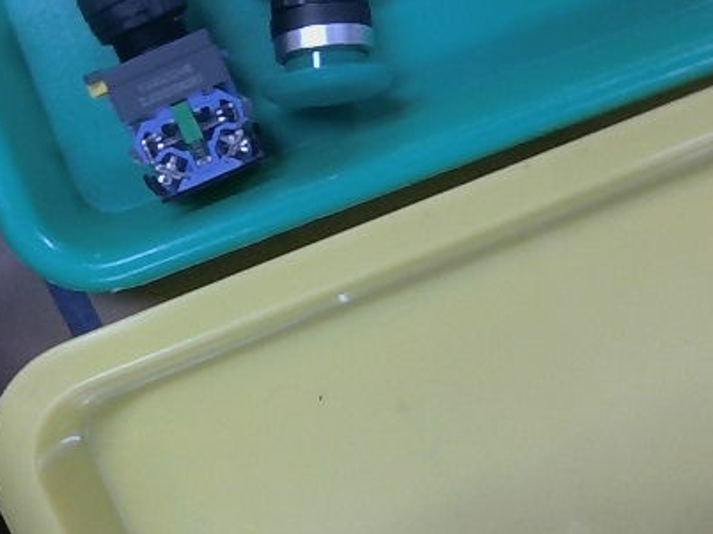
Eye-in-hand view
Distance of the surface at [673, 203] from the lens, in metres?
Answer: 0.284
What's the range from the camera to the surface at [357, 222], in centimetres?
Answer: 25.9
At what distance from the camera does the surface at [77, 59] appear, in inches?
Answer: 9.8
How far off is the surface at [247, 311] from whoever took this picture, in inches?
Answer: 9.4
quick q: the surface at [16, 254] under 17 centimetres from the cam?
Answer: No
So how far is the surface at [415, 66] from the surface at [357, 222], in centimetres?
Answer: 5.4
